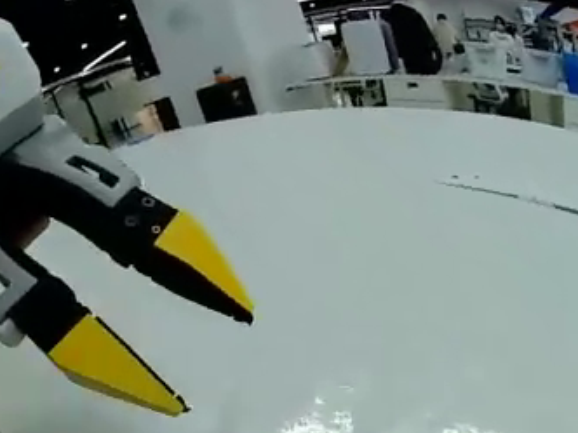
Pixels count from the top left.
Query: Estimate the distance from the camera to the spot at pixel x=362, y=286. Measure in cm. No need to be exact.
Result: 32 cm.
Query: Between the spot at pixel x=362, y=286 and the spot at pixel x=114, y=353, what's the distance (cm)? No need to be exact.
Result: 25 cm.
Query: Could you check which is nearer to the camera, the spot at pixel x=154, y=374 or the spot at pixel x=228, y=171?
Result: The spot at pixel x=154, y=374.
